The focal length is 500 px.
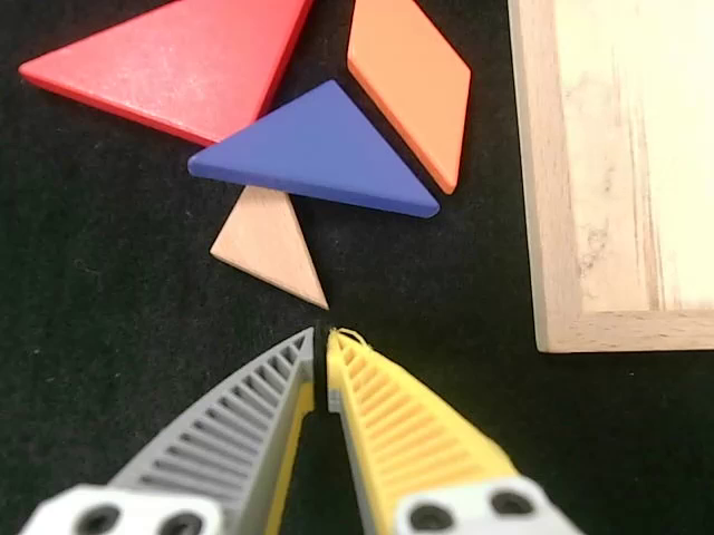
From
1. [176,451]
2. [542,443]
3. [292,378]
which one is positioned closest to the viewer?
[176,451]

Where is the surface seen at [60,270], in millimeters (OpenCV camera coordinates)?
(-84, 1, 144)

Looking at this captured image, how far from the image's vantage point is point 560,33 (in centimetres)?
15.3

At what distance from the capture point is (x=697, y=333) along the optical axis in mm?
140

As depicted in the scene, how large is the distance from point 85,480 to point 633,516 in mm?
148

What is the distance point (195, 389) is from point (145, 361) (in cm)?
1.6

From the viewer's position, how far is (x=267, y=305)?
0.142 m

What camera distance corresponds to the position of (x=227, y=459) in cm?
8.4

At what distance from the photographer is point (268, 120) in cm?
13.6

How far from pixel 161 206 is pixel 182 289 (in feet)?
0.082

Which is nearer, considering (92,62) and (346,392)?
(346,392)

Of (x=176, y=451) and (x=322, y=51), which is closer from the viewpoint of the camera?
(x=176, y=451)

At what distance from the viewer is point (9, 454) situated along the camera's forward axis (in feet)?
0.451

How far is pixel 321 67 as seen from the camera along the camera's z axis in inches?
5.97

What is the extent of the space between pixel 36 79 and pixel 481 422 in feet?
0.533

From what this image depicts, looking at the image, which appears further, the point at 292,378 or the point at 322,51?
the point at 322,51

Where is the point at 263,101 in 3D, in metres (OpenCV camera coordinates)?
(-0.027, -0.049, 0.148)

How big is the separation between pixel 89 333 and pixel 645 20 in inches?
7.46

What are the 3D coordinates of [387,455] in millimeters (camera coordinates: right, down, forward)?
(5, 32, 87)

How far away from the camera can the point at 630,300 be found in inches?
5.63

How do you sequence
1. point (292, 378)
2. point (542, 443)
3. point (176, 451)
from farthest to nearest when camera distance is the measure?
point (542, 443)
point (292, 378)
point (176, 451)

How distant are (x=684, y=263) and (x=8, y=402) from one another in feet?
0.637

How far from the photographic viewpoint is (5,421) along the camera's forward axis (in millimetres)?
139
